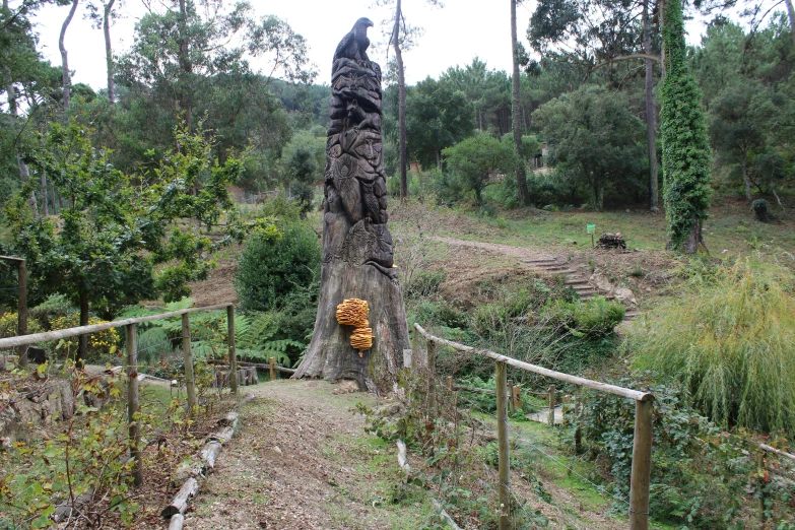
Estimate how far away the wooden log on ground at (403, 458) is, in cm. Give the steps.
Opposite edges: (398, 438), (405, 472)
Real span: about 26.0 cm
Span in pixels = sqrt((405 - 398)^2 + (472 - 438)^2) = 35 px
Focal length: about 560 px
Distance from the camera = focal length * real span / span in pixels = 560 * 26.0 / 35 = 416.0 cm
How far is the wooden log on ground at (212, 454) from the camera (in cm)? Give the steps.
Opposite edges: (216, 440), (205, 468)
Real span: about 18.6 cm
Span in pixels = sqrt((216 - 205)^2 + (468 - 440)^2) = 30 px
Distance from the camera = focal length * real span / span in pixels = 560 * 18.6 / 30 = 347.2 cm
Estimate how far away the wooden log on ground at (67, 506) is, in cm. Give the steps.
Opposite edges: (52, 519), (92, 490)
Real span: about 21.7 cm
Span in pixels = sqrt((92 - 52)^2 + (519 - 490)^2) = 49 px
Distance from the camera = focal length * real span / span in pixels = 560 * 21.7 / 49 = 248.0 cm
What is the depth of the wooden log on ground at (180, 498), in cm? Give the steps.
Opposite edges: (196, 478), (165, 518)
Real span: about 25.7 cm
Span in pixels = sqrt((196 - 165)^2 + (518 - 478)^2) = 51 px
Distance from the camera = focal length * real span / span in pixels = 560 * 25.7 / 51 = 282.2 cm
